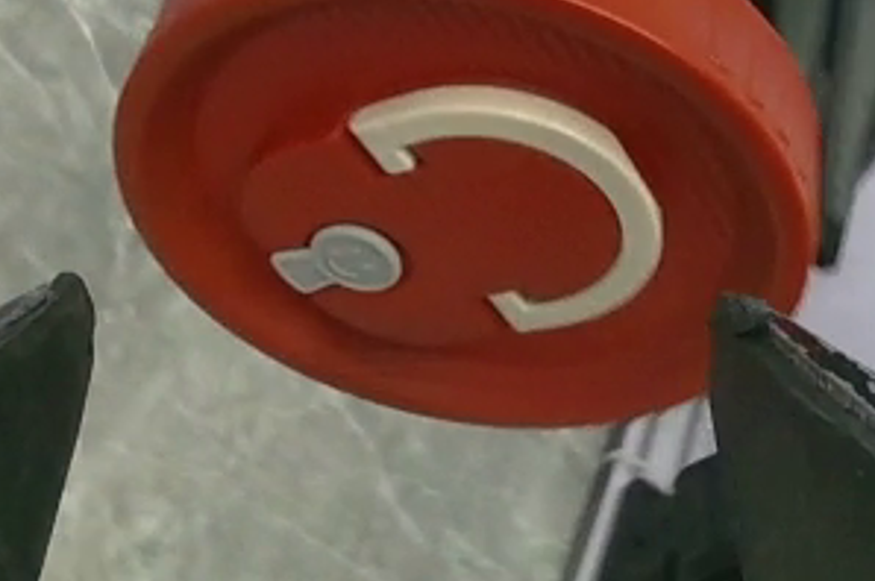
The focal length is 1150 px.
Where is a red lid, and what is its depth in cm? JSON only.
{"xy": [456, 139], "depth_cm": 16.9}
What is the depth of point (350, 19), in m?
0.162
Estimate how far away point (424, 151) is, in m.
0.173
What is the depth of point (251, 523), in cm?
58.3
